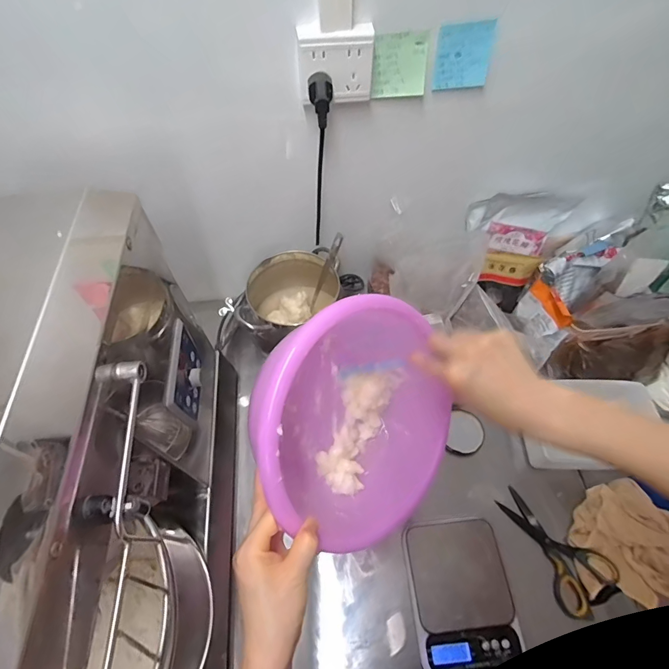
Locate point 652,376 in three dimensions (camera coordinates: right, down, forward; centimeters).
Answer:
(63.6, 8.4, 78.1)

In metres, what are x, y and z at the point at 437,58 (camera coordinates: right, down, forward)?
(0.138, -0.368, 0.520)

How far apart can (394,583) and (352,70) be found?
2.459ft

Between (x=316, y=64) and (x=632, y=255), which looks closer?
(x=316, y=64)

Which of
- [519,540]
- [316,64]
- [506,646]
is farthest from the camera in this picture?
[519,540]

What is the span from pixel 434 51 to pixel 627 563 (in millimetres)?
815

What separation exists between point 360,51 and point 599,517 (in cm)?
77.5

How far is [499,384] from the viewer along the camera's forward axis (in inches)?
13.90

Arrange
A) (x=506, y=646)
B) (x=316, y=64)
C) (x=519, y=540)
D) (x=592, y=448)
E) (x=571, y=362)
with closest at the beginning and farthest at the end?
(x=592, y=448)
(x=316, y=64)
(x=506, y=646)
(x=519, y=540)
(x=571, y=362)

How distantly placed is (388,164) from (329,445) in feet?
1.520

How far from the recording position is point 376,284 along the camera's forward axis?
765 mm

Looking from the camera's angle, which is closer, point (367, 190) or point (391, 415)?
point (391, 415)

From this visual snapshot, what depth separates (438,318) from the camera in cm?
71.6

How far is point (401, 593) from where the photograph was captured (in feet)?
2.026

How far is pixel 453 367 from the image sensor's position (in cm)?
35.9

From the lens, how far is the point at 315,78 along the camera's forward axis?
0.491 metres

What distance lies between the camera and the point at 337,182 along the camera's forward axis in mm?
661

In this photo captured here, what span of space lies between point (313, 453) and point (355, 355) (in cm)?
13.6

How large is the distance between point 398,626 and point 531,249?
710mm

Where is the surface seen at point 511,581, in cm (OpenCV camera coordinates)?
(27.8, 38.9, 61.4)

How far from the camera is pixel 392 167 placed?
658 millimetres

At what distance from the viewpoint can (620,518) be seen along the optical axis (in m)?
0.624

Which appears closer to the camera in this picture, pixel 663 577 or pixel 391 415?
pixel 391 415
